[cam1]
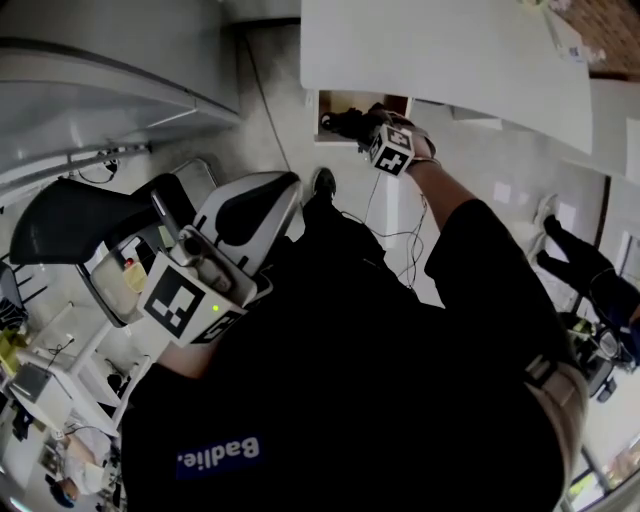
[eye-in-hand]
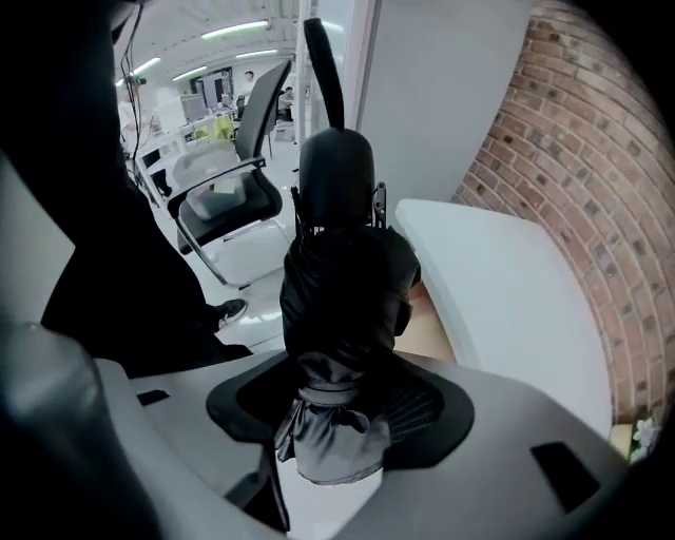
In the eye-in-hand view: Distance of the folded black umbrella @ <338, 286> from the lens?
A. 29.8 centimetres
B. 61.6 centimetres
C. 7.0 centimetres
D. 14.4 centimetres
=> C
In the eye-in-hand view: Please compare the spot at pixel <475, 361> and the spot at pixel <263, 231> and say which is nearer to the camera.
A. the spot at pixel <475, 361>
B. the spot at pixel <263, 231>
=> A
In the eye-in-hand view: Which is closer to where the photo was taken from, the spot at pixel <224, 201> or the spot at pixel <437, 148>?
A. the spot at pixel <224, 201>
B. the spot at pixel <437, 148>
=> B
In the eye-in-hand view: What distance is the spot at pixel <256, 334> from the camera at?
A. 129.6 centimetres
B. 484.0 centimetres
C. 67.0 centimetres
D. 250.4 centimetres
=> C
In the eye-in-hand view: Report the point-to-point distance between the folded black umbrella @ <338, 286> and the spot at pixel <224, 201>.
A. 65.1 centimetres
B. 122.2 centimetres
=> A
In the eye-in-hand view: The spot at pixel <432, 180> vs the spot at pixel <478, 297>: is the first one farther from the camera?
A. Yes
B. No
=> A
